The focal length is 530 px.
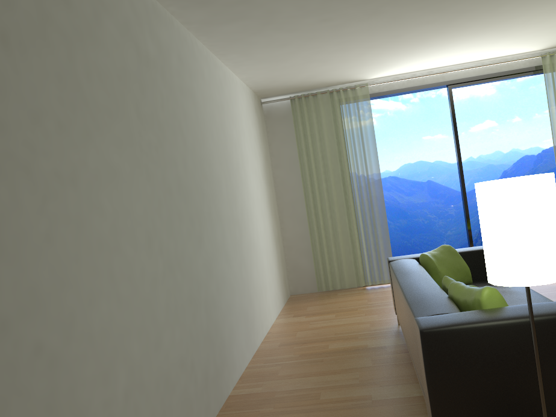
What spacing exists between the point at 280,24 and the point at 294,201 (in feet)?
10.7

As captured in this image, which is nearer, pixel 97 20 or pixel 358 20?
pixel 97 20

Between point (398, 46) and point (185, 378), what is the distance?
3879 mm

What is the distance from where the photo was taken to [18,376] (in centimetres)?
160

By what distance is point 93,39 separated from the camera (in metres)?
2.41

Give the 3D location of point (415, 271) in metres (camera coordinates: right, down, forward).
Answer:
(1.01, 0.46, 3.89)

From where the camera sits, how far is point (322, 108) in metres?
6.87

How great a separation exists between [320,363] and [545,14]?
376 centimetres

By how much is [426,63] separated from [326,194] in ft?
6.58

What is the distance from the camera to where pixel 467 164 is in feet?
41.6

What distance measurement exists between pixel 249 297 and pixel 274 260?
1.64 meters

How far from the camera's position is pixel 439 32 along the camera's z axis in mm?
5030

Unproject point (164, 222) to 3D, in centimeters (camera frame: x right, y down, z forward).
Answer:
(-63, 8, 295)

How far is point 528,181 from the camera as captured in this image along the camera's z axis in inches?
75.4

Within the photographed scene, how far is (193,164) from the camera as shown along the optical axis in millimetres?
3648

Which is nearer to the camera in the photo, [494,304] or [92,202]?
[92,202]

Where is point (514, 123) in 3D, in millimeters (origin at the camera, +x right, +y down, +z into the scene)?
(5447, -1966, 12238)

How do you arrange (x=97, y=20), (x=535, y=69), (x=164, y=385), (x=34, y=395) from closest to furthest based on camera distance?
(x=34, y=395) < (x=97, y=20) < (x=164, y=385) < (x=535, y=69)

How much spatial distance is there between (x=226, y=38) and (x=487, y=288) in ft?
9.34

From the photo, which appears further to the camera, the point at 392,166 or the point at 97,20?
the point at 392,166

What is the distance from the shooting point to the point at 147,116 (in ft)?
9.63

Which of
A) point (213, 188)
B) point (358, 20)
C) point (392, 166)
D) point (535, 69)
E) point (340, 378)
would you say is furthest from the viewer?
point (392, 166)

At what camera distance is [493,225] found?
78.5 inches
